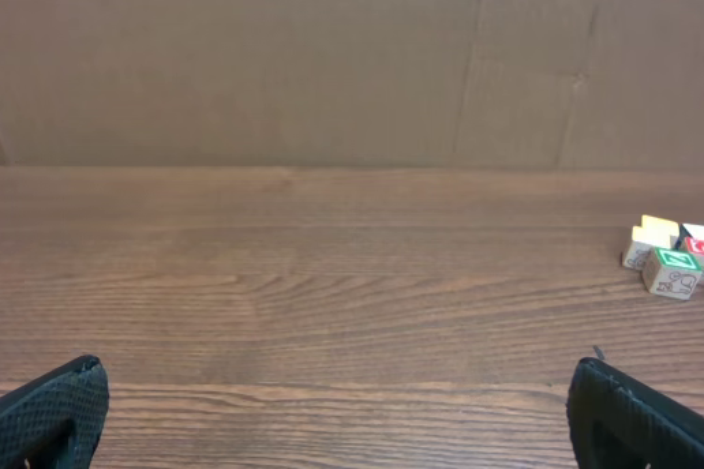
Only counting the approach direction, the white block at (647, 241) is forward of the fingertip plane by 11.1 in.
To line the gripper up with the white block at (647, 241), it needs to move 11.3 in right.
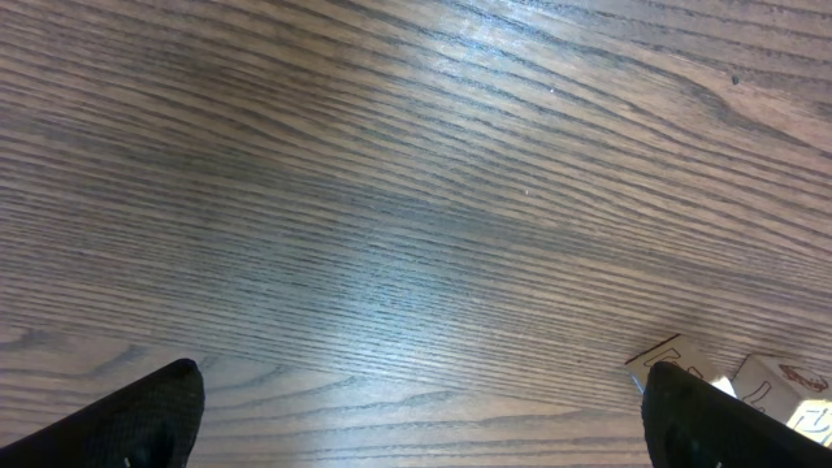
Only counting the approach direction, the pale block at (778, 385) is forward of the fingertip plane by 2.9 in.
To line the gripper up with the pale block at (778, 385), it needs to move 6.7 in right.
